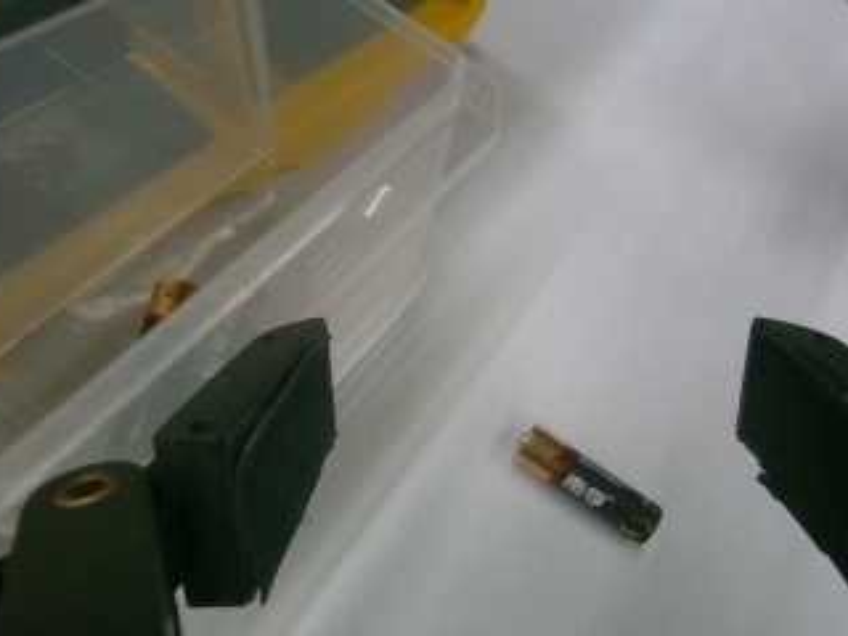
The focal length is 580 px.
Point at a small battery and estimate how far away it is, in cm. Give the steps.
Position in the image: (555, 462)
Opposite edges: (520, 438), (655, 528)
Size in the image = sqrt((655 - 520)^2 + (528 - 438)^2) = 162 px
Physical size ≈ 5.0 cm
Depth = focal length * physical size / size in the image = 580 * 5.0 / 162 = 17.9 cm
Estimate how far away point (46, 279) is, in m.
0.16
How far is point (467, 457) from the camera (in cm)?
19.3
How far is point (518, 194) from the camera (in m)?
0.25
